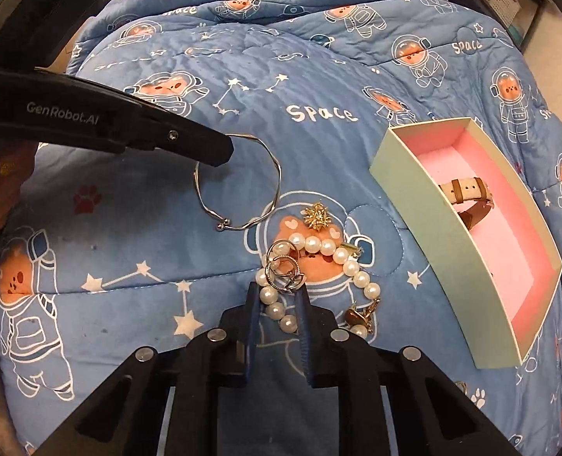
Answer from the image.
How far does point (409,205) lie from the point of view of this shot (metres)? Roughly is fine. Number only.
0.16
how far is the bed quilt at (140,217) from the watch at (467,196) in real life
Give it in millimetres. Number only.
203
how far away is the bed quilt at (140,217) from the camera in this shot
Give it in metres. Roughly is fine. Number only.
0.12
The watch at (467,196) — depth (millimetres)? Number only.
124
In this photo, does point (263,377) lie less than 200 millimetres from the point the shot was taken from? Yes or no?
Yes
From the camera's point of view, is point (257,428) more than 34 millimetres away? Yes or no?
Yes
